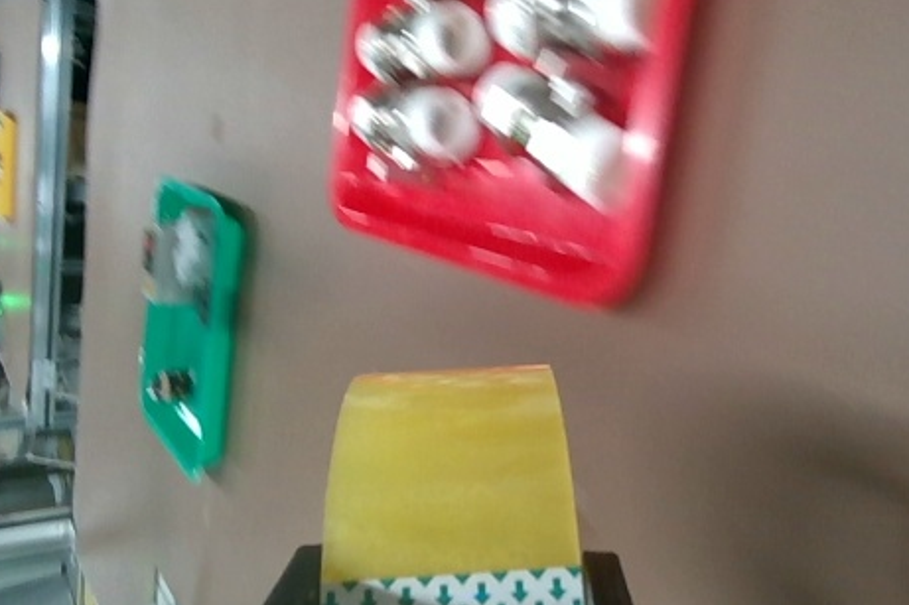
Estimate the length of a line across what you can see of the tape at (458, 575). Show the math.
True size ~ 4.8 cm
Edges: (322, 575), (580, 575)
Size in pixels = 580 - 322 = 258 px
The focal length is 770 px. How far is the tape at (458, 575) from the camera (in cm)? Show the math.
Distance = focal length * true size / size in pixels = 770 * 4.8 / 258 = 14.3 cm
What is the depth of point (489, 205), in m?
0.501
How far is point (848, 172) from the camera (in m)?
0.320
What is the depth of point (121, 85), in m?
1.276
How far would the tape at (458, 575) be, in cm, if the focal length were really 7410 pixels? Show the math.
Distance = focal length * true size / size in pixels = 7410 * 4.8 / 258 = 137.9 cm
